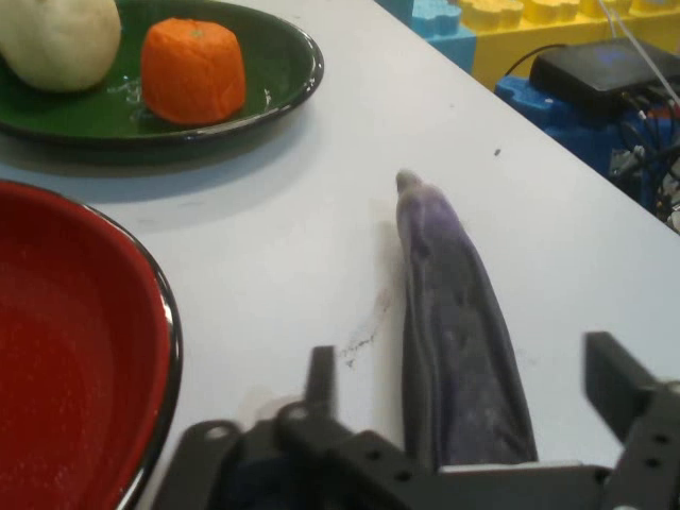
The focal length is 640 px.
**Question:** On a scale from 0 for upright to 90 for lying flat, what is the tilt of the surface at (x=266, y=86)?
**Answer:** 68 degrees.

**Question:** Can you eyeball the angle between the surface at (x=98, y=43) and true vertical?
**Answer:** 2 degrees.

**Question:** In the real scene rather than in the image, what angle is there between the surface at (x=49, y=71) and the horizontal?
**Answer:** 75 degrees.

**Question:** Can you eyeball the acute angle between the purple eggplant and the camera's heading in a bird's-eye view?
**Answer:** 3 degrees.

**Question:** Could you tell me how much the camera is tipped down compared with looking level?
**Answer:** 39 degrees.

